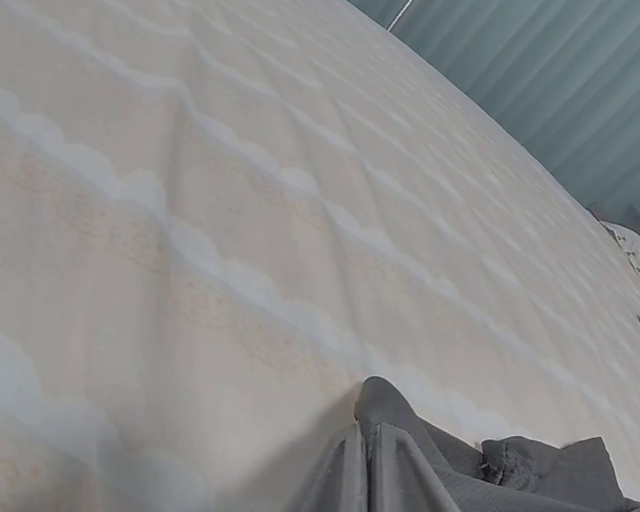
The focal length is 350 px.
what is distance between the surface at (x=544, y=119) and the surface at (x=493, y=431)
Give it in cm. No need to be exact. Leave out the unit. 163
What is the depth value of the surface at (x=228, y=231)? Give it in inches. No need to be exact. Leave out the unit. 6
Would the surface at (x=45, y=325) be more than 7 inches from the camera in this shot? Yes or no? No
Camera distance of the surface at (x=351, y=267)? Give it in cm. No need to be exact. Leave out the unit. 18
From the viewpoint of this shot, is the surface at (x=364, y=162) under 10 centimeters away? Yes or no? No
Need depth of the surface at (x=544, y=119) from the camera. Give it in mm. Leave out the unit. 1319
